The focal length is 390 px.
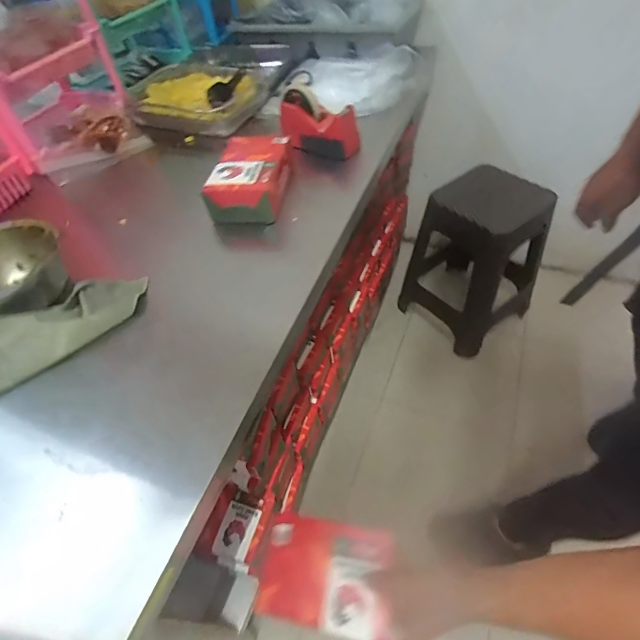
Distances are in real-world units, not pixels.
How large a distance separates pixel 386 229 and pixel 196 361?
2.342 feet

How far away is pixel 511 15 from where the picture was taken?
1099mm

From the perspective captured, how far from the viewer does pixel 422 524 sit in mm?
1012

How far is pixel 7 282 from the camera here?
57.3 cm

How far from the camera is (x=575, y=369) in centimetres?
121.0

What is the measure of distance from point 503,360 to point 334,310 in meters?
0.695

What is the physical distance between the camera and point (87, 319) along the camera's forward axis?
19.01 inches

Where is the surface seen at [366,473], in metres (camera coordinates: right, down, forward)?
(0.134, 0.445, 1.118)

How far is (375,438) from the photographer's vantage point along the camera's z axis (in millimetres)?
1179

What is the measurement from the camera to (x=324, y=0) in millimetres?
1069

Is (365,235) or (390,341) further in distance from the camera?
(390,341)

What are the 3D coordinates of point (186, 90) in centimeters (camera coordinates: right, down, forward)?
(-30.2, -51.8, 87.2)

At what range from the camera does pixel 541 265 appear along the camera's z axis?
4.351ft

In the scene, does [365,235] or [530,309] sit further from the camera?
[530,309]

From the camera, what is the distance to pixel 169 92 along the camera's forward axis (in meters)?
0.870

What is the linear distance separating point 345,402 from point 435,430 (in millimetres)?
290

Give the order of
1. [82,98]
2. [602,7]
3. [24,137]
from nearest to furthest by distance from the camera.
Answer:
[24,137] → [82,98] → [602,7]

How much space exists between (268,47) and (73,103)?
1.683 feet

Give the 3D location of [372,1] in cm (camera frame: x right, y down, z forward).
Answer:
(15.2, -91.3, 110.8)

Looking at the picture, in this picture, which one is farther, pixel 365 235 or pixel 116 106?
pixel 365 235

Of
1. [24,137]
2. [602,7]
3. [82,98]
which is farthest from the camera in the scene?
[602,7]

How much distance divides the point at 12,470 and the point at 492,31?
5.365 feet

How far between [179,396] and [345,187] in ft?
2.114
